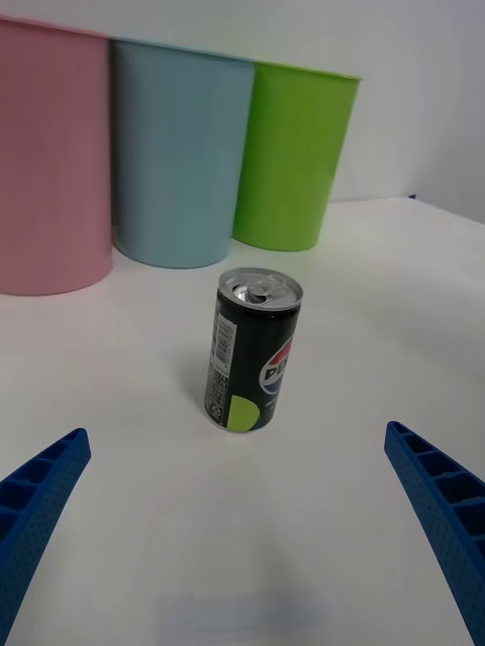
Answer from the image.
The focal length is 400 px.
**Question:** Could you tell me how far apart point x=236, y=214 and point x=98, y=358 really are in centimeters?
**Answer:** 31.6

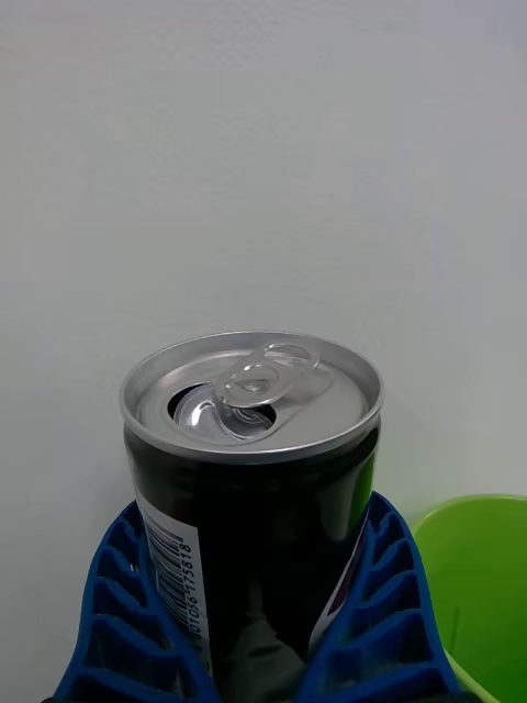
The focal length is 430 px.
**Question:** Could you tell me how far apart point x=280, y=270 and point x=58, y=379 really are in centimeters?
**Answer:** 11.1

